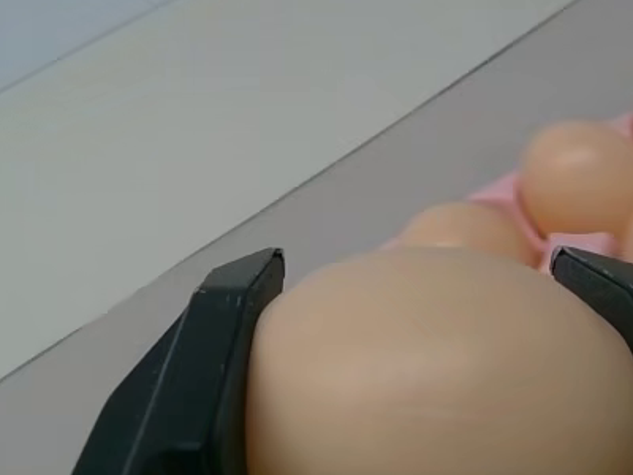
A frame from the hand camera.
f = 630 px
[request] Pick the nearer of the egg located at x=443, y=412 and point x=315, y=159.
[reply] I'd say the egg located at x=443, y=412.
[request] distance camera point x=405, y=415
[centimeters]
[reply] 6 cm, roughly.
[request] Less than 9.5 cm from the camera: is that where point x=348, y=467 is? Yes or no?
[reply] yes
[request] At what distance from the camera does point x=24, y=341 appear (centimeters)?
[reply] The depth is 27 cm.
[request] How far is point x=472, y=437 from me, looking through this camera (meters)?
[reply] Depth: 0.06 m.
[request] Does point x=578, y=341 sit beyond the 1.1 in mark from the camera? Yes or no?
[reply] yes
